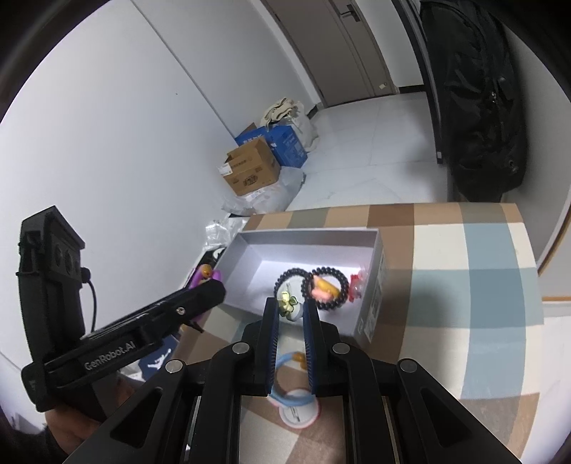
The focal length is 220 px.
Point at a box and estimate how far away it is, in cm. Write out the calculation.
Pixel: (250, 168)
Edges: (226, 181), (273, 155)
Size in pixels = √((273 - 226)² + (181 - 155)²) = 54 px
Physical size ≈ 28.6 cm
Distance from the camera = focal length · physical size / size in pixels = 220 · 28.6 / 54 = 116.5 cm
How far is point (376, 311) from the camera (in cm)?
18.3
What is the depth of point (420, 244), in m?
0.21
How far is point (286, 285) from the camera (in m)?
0.25
